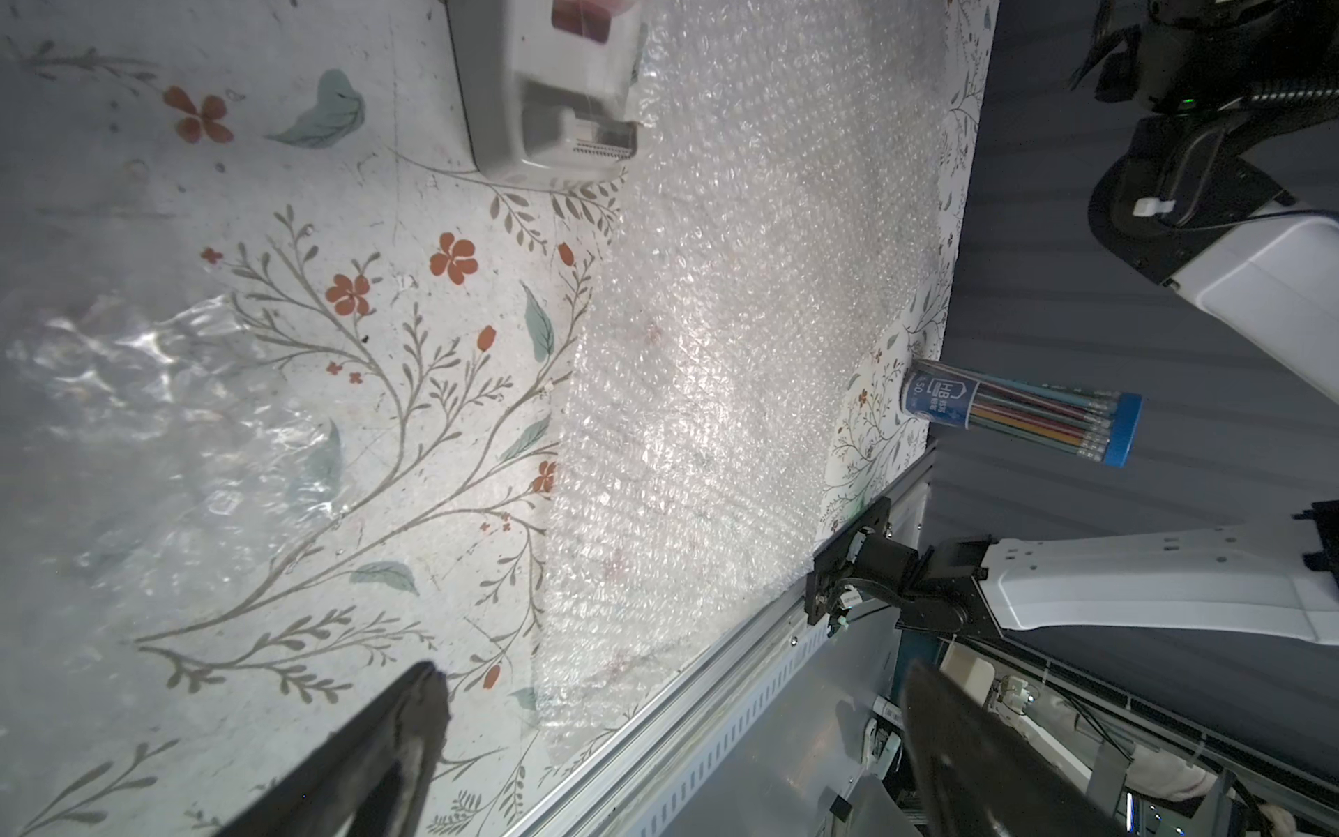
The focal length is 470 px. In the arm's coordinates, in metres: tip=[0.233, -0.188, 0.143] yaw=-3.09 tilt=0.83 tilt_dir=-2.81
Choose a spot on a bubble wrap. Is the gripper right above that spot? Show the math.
Bubble wrap: at (774, 251)
Going straight down, the gripper lands at: (426, 495)
Error right in the picture ≈ 0.230 m
Error up in the picture ≈ 0.092 m
Picture right, in the arm's axes = (cos(yaw), sin(yaw)) = (cos(-3.09), sin(-3.09)) = (-0.999, -0.052)
Picture up, in the arm's axes = (-sin(yaw), cos(yaw)) = (0.052, -0.999)
Move = error right × picture right + error up × picture up = 0.230 × (-0.999, -0.052) + 0.092 × (0.052, -0.999) = (-0.225, -0.104) m
New position = tip + move = (0.233, -0.188) + (-0.225, -0.104) = (0.008, -0.292) m
Length of the move = √((-0.225)² + (-0.104)²) = 0.248 m
Lined up (within 0.02 m)? 0.248 ≥ 0.02, so no
